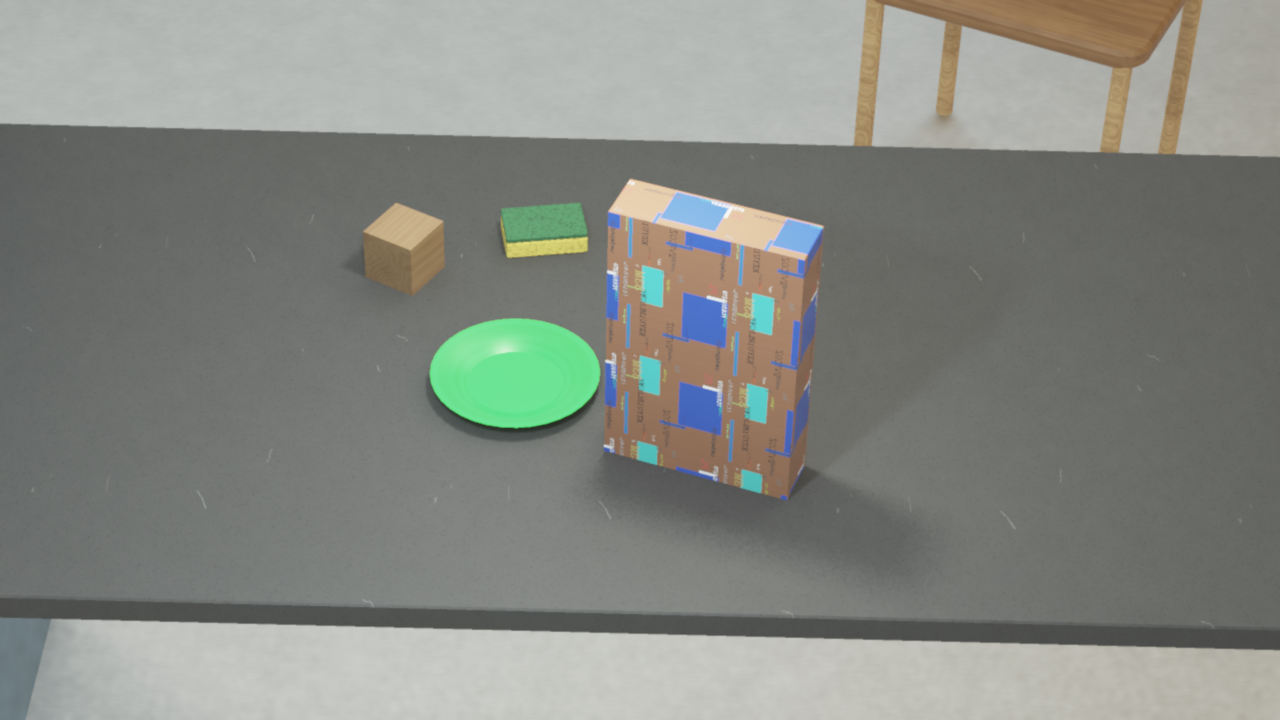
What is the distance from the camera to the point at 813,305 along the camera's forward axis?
254.9cm

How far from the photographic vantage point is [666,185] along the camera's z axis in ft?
10.017

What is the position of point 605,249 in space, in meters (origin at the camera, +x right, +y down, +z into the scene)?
(-0.037, -0.120, 2.960)

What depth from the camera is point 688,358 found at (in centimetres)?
259.1

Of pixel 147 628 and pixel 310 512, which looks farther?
pixel 147 628

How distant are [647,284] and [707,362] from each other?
0.097 meters

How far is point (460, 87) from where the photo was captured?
456.9 cm

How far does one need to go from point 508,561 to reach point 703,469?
22.3 centimetres

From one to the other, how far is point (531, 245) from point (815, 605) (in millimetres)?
596

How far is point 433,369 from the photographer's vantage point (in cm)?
277.0

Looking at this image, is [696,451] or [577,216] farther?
[577,216]

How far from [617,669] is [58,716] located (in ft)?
2.339

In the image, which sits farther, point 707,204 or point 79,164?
point 79,164

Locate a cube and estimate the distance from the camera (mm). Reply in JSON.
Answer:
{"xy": [404, 249], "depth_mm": 2856}

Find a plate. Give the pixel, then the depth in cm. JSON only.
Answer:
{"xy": [514, 373], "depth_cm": 278.9}

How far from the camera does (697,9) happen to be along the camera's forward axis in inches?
187.89

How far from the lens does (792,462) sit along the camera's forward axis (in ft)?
8.645

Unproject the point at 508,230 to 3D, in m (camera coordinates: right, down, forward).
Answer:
(-0.141, -0.139, 2.939)

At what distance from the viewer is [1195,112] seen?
4559mm
